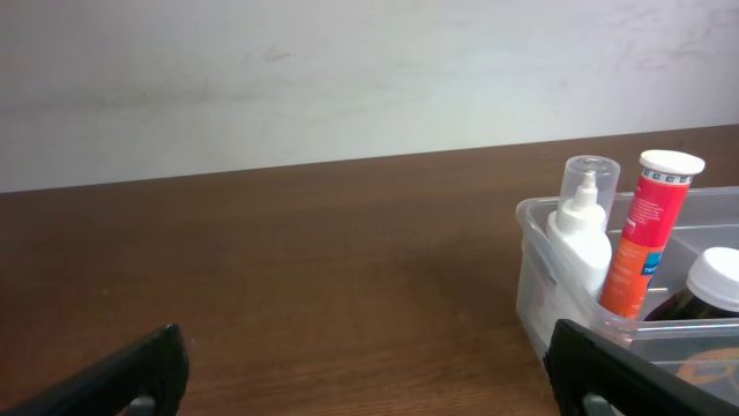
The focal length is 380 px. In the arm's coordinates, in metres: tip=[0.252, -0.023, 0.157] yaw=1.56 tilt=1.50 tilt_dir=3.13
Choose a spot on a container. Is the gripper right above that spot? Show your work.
Container: pixel (707, 227)
Going straight down, the gripper lands: below the picture
Gap right in the picture ~ 0.281 m
Gap up in the picture ~ 0.199 m
Picture right, in the arm's axes = (cos(yaw), sin(yaw)) = (cos(1.56), sin(1.56)) = (0.011, 1.000)
Picture up, in the arm's axes = (-sin(yaw), cos(yaw)) = (-1.000, 0.011)
Move = gap right * picture right + gap up * picture up = 0.281 * (0.011, 1.000) + 0.199 * (-1.000, 0.011) = (-0.196, 0.283) m
Goal = tip + move = (0.252, -0.023) + (-0.196, 0.283) = (0.056, 0.260) m
Distance to move = sqrt((-0.196)**2 + 0.283**2) = 0.344 m
Lined up (within 0.02 m)? 0.344 >= 0.02, so no
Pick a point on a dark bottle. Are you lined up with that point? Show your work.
Dark bottle: pixel (707, 301)
Going straight down, the gripper lands: below the picture
Gap right in the picture ~ 0.175 m
Gap up in the picture ~ 0.080 m
Picture right, in the arm's axes = (cos(yaw), sin(yaw)) = (cos(1.56), sin(1.56)) = (0.011, 1.000)
Picture up, in the arm's axes = (-sin(yaw), cos(yaw)) = (-1.000, 0.011)
Move = gap right * picture right + gap up * picture up = 0.175 * (0.011, 1.000) + 0.080 * (-1.000, 0.011) = (-0.078, 0.176) m
Goal = tip + move = (0.252, -0.023) + (-0.078, 0.176) = (0.174, 0.153) m
Distance to move = sqrt((-0.078)**2 + 0.176**2) = 0.193 m
Lined up (within 0.02 m)? 0.193 >= 0.02, so no
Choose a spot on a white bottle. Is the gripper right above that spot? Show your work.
White bottle: pixel (575, 223)
Going straight down, the gripper lands: below the picture
Gap right in the picture ~ 0.132 m
Gap up in the picture ~ 0.142 m
Picture right, in the arm's axes = (cos(yaw), sin(yaw)) = (cos(1.56), sin(1.56)) = (0.011, 1.000)
Picture up, in the arm's axes = (-sin(yaw), cos(yaw)) = (-1.000, 0.011)
Move = gap right * picture right + gap up * picture up = 0.132 * (0.011, 1.000) + 0.142 * (-1.000, 0.011) = (-0.141, 0.134) m
Goal = tip + move = (0.252, -0.023) + (-0.141, 0.134) = (0.111, 0.111) m
Distance to move = sqrt((-0.141)**2 + 0.134**2) = 0.195 m
Lined up (within 0.02 m)? 0.195 >= 0.02, so no
